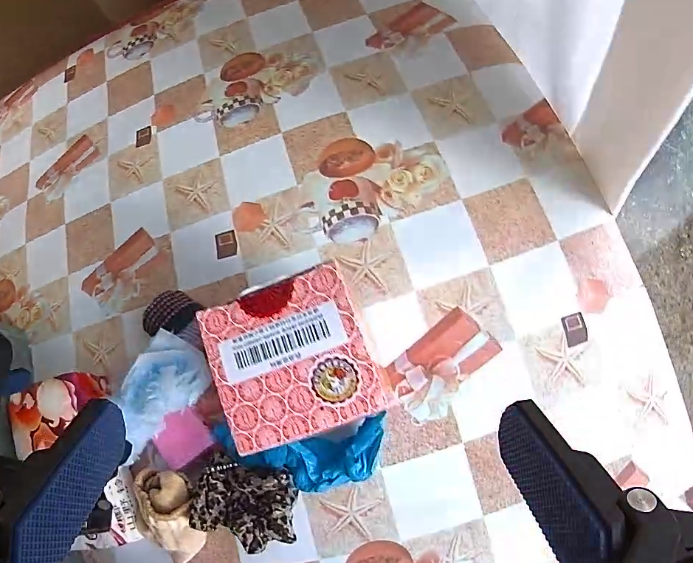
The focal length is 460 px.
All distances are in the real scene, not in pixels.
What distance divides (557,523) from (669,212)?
1.206 m

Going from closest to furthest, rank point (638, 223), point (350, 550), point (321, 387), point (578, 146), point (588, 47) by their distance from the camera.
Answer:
point (321, 387)
point (588, 47)
point (350, 550)
point (578, 146)
point (638, 223)

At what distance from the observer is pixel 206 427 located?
0.344 m

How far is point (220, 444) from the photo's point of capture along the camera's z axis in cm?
33.6

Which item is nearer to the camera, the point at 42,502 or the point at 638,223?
the point at 42,502

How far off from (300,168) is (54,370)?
32.3 cm

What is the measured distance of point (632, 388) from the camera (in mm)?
313

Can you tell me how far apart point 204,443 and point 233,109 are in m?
0.327

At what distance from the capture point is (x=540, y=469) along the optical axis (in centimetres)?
9.2

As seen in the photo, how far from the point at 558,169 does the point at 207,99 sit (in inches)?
14.27

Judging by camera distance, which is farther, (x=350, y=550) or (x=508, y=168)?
(x=508, y=168)

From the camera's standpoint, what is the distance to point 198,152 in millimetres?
432

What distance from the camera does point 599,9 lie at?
241mm

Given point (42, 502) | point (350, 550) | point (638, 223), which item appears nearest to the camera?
point (42, 502)

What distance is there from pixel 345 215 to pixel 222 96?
0.656 feet

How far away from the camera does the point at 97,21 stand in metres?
0.602

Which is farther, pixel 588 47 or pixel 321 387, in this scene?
pixel 588 47

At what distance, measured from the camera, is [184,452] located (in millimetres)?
333

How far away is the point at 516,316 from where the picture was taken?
0.347 meters

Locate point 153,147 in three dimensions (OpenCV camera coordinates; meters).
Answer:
(-0.206, -0.144, 0.442)

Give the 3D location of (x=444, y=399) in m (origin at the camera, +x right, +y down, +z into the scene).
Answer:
(0.077, 0.091, 0.339)

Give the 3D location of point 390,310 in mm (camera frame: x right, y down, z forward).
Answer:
(36, 23, 364)

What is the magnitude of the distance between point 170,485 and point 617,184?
42.4 centimetres
